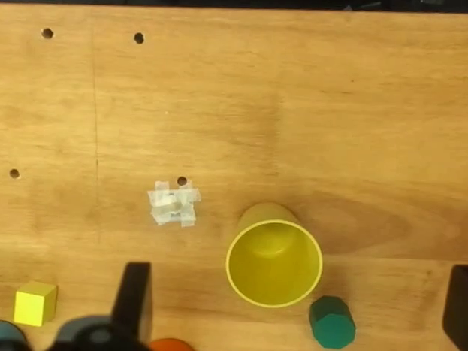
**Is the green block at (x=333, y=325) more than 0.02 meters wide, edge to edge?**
Yep.

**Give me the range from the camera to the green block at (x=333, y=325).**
The camera is 51.1 centimeters from the green block at (x=333, y=325).

